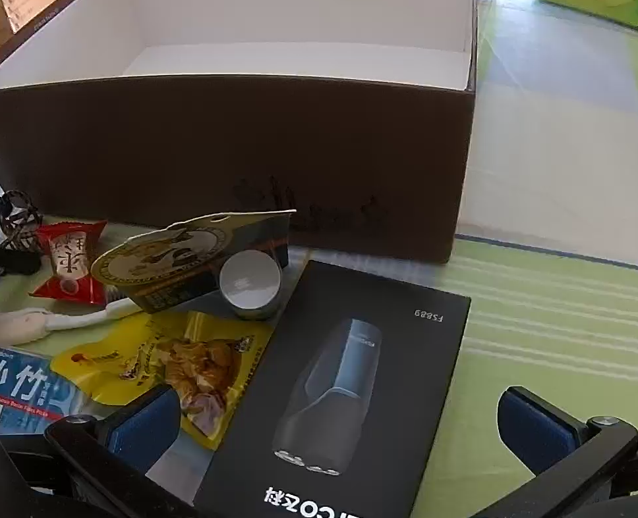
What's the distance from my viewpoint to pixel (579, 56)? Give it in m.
0.402 metres
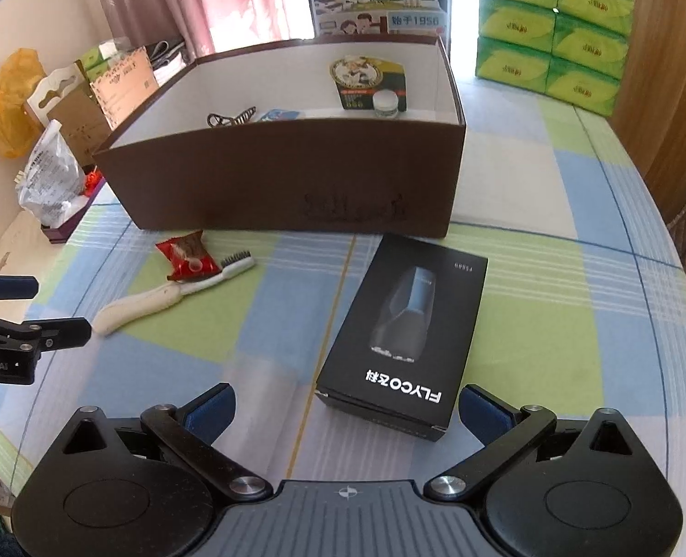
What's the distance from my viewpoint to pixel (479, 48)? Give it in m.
0.457 metres
